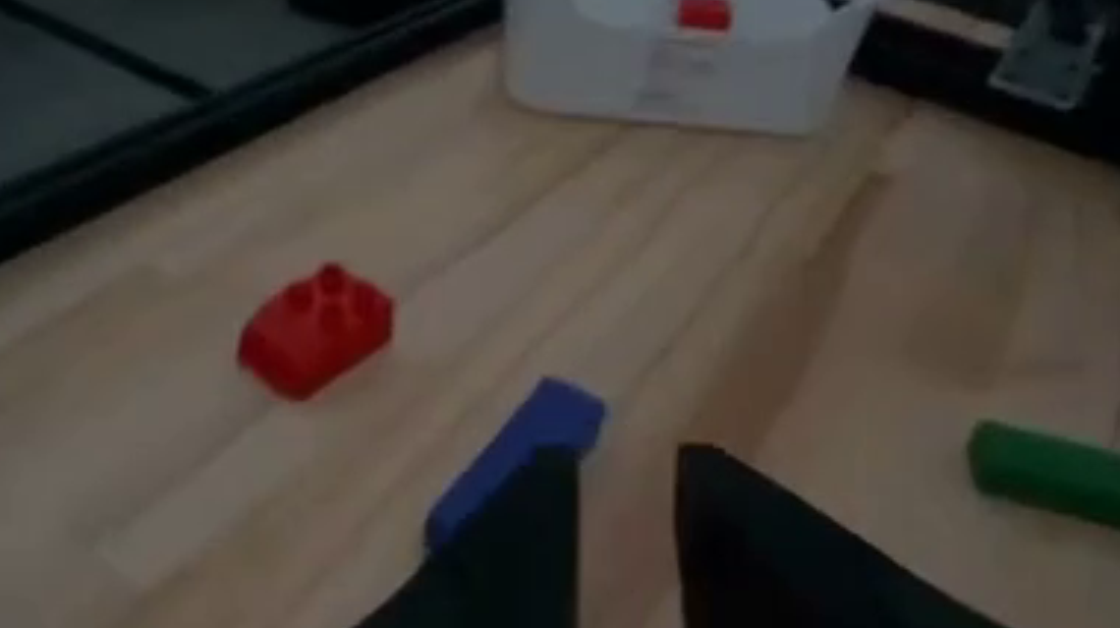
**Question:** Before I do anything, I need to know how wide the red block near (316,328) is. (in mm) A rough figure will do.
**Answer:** 51

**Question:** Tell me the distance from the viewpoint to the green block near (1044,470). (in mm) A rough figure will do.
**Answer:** 326

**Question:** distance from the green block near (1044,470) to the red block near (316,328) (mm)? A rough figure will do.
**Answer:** 255

